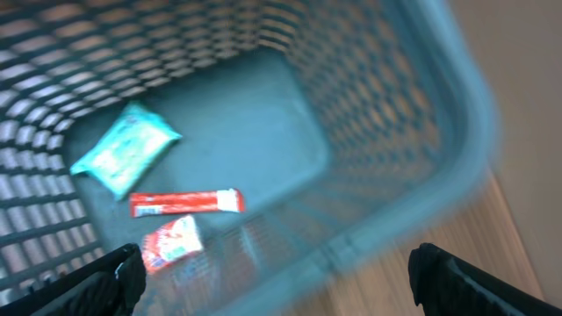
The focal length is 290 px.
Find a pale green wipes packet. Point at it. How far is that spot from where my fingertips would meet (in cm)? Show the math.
Where the fingertips would meet: at (278, 259), depth ≈ 9.5 cm
Pale green wipes packet: at (139, 136), depth ≈ 39.8 cm
Forward = object depth - fingertip depth = 39.8 - 9.5 = 30.3 cm
Right of the fingertips ≈ -19.9 cm
Down from the fingertips ≈ -6.5 cm
Total distance = sqrt(forward^2 + right^2 + down^2) = sqrt(30.3^2 + (-19.9)^2 + (-6.5)^2) = 36.8 cm
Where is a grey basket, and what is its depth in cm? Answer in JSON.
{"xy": [97, 53], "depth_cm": 30.9}
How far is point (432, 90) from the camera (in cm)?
23.9
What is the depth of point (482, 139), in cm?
21.3
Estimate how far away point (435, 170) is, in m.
0.23
